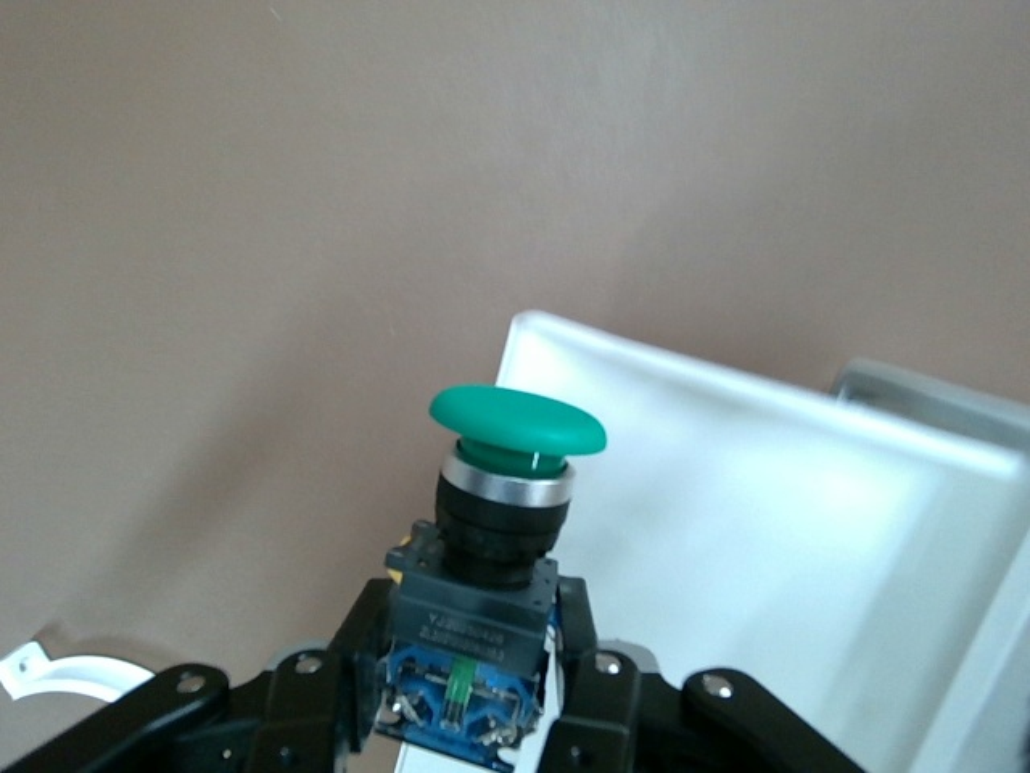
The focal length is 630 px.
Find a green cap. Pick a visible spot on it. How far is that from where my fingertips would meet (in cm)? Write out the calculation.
Where the fingertips would meet: at (478, 615), depth ≈ 16.4 cm
Green cap: at (515, 416), depth ≈ 13.4 cm
Ahead = object depth - fingertip depth = 13.4 - 16.4 = -3.0 cm
Right of the fingertips ≈ 1.0 cm
Down from the fingertips ≈ -5.4 cm
Straight-line distance = sqrt(ahead^2 + right^2 + down^2) = sqrt((-3.0)^2 + 1.0^2 + (-5.4)^2) = 6.3 cm
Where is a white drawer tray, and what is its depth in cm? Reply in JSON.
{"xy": [773, 533], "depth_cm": 29.1}
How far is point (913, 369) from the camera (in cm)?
31.1
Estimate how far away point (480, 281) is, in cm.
32.4
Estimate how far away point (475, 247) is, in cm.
32.1
